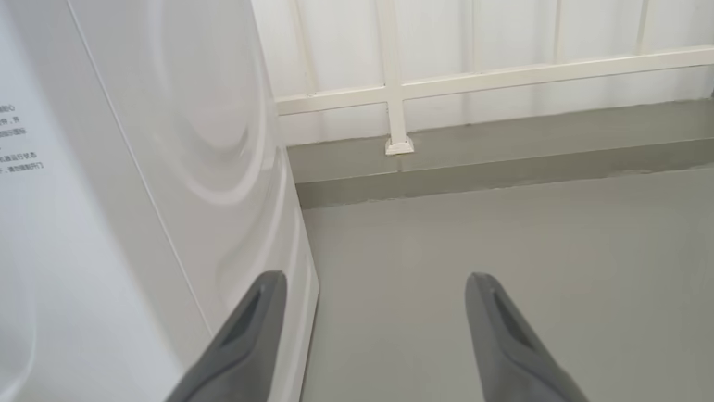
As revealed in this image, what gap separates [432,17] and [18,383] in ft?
3.11

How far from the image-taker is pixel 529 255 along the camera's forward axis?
2.583 feet

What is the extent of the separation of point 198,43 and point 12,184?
20.5cm

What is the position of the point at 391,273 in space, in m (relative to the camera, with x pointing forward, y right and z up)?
(0.804, 0.059, -0.131)

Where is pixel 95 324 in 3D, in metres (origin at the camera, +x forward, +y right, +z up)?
(0.302, -0.178, -0.084)

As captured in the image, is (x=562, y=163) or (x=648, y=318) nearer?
(x=648, y=318)

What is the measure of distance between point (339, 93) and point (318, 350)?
54.8 cm

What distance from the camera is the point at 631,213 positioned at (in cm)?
83.9

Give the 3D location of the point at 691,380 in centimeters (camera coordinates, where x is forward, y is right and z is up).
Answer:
(53.1, 40.6, -21.8)

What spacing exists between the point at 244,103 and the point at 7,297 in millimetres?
289

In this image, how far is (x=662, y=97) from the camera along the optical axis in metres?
1.10

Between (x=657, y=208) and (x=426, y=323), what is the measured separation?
511 millimetres

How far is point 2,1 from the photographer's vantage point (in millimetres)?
209

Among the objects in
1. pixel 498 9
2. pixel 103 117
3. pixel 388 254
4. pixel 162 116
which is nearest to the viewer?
pixel 103 117

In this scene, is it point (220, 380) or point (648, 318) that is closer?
point (220, 380)

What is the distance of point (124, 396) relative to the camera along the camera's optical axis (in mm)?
337

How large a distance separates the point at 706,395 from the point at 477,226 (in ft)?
1.47

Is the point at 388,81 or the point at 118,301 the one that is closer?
the point at 118,301

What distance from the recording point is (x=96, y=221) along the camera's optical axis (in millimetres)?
262

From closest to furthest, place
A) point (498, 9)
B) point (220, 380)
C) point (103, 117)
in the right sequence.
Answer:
point (220, 380)
point (103, 117)
point (498, 9)

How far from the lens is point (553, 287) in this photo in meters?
0.71

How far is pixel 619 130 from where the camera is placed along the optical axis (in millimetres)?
1016

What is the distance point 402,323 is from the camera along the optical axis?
697 millimetres
